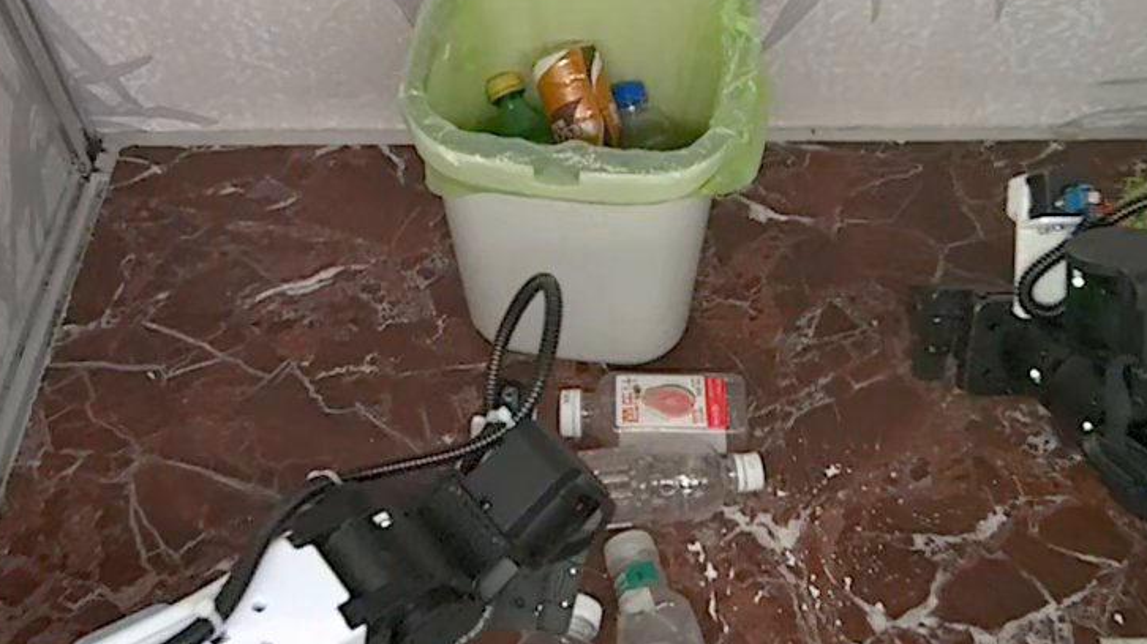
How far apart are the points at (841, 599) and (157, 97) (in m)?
0.856
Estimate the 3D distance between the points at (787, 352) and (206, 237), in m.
0.583
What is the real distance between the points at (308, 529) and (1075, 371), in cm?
43.0
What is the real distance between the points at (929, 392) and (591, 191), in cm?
41.8
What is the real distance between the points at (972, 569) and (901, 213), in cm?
38.6
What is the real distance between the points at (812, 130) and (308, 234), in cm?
55.1
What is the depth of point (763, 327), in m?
1.094
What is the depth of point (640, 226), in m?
0.925
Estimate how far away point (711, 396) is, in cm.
98.5
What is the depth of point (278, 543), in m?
0.537
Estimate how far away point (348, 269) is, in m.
1.132
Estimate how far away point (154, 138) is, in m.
1.272
